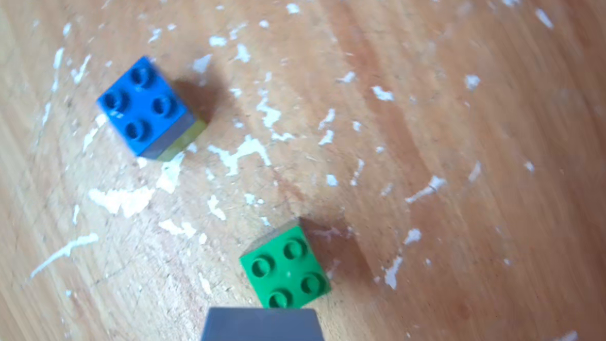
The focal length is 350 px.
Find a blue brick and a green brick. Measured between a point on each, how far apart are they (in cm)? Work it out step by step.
Blue brick: pixel (146, 106), depth: about 15.9 cm
Green brick: pixel (284, 268), depth: about 15.4 cm
Gap in the image plane: about 9.3 cm
Depth gap = 15.9 - 15.4 = 0.5 cm
Straight-line distance = sqrt(gap in the image plane^2 + depth gap^2) = sqrt(9.3^2 + 0.5^2) = 9.3 cm
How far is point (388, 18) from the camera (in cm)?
18.1
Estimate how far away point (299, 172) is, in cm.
19.2
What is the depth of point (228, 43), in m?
0.19
